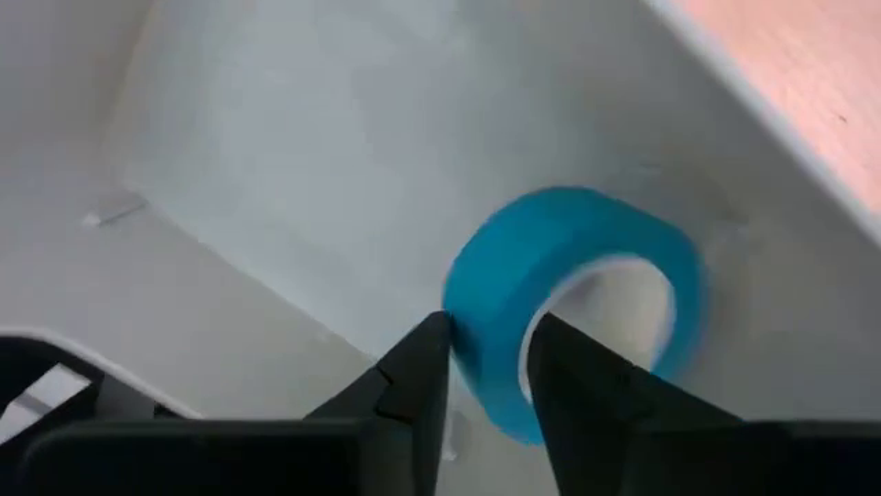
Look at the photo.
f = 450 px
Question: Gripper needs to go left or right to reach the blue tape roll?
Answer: right

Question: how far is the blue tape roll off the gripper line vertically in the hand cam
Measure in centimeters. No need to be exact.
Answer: 3 cm up

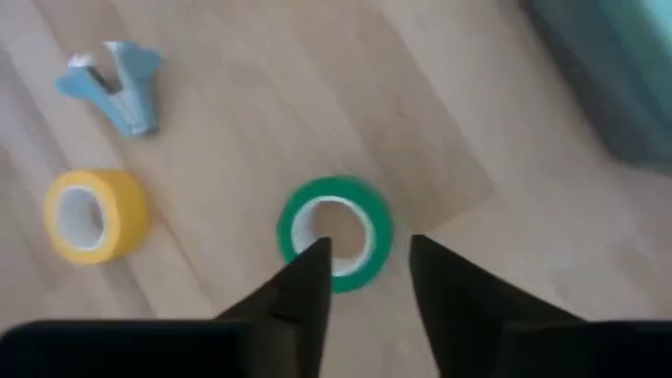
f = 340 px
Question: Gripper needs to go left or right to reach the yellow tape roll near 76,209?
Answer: left

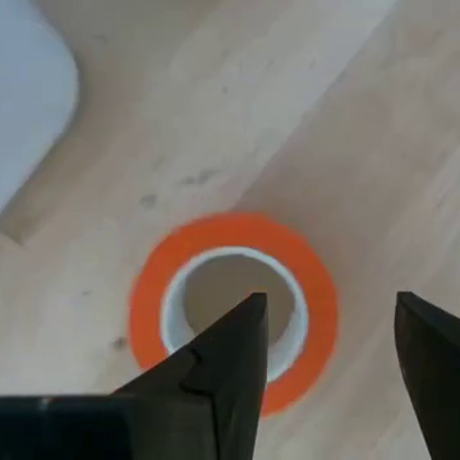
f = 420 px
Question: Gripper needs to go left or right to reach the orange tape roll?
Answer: left

